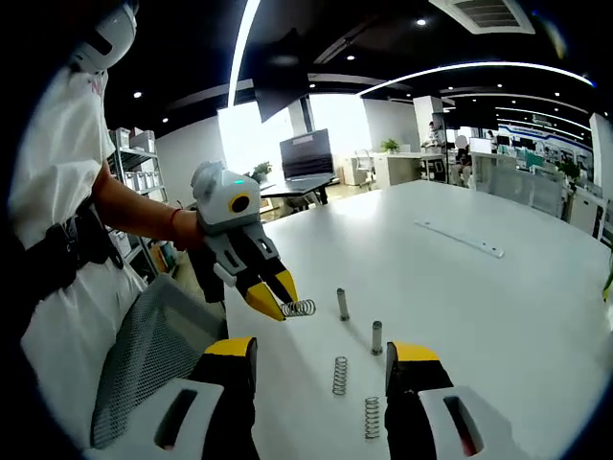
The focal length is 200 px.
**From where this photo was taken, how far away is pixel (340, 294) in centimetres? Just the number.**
28.4

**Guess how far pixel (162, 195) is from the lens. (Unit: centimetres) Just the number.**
273.2

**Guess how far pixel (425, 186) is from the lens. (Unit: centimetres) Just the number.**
97.4

